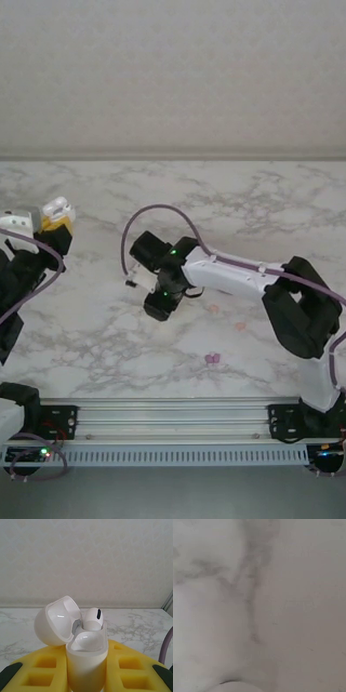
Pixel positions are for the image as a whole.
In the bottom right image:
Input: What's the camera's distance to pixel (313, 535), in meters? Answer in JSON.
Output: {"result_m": 0.115}
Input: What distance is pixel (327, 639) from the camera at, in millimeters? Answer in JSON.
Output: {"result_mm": 122}
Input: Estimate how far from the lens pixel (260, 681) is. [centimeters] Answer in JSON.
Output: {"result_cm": 12.5}
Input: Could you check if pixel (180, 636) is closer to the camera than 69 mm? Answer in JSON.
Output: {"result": false}
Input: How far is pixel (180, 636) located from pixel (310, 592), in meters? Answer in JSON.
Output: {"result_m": 0.048}
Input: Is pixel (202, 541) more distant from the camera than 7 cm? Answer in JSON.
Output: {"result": true}
